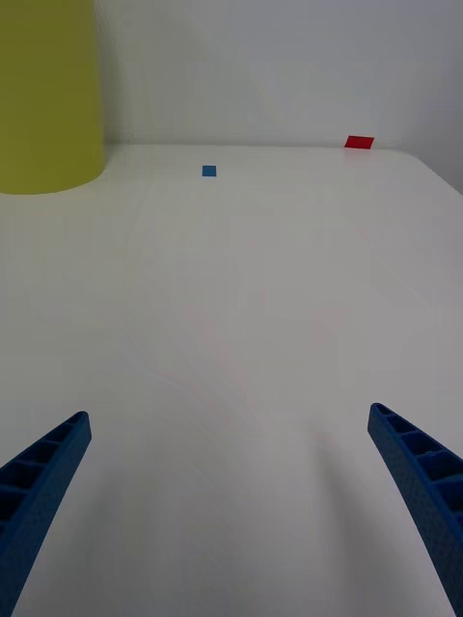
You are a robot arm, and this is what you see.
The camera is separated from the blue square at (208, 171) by 51.5 cm.
